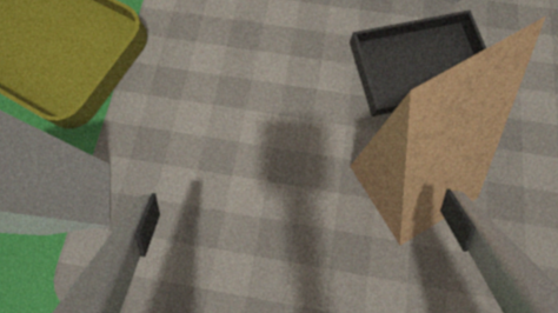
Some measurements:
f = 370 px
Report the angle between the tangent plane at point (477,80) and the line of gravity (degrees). 25 deg
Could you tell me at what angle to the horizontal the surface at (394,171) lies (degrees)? 90 deg
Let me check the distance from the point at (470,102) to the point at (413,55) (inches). 3.8 in
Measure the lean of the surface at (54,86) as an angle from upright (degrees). 90 deg
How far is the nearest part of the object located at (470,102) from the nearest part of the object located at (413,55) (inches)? 0.4 in
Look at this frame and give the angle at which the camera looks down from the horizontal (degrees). 76 deg
